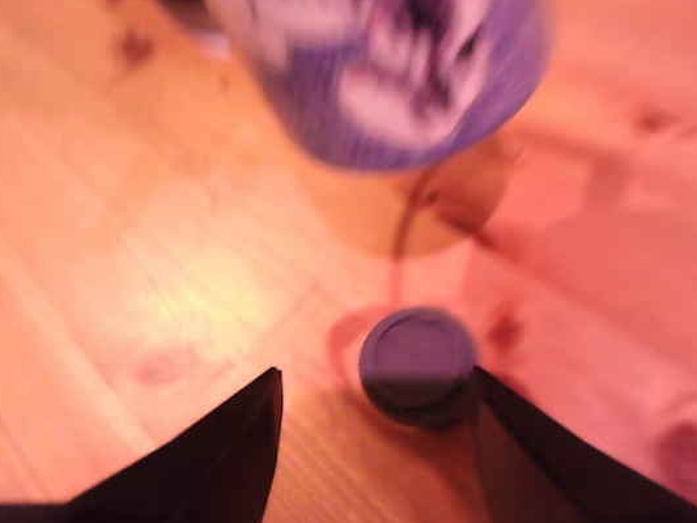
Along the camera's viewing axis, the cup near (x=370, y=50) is 12 cm out.
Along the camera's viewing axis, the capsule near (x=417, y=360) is 18 cm out.
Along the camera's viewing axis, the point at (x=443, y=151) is 14 cm out.
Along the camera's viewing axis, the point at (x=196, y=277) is 27 cm out.
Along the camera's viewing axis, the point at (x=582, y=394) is 20 cm out.
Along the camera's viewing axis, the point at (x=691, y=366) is 19 cm out.
